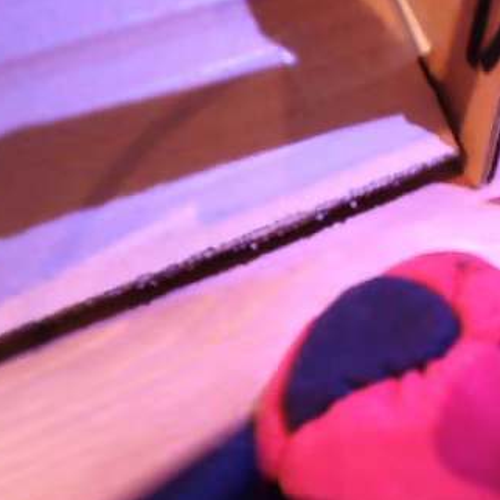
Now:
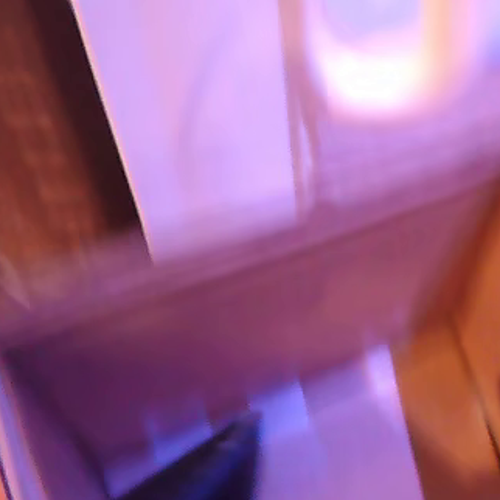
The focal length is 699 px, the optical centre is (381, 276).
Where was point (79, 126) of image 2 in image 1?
out of view
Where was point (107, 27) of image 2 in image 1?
out of view
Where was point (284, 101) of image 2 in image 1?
out of view
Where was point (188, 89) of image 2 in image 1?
out of view
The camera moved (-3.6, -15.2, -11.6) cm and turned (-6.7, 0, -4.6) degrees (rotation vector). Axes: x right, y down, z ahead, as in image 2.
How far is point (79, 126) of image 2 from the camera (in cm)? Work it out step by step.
In image 1: out of view, so can't triangulate
Depth ≈ 22.9 cm
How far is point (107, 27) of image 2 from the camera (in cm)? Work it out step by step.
In image 1: out of view, so can't triangulate
Depth ≈ 20.4 cm
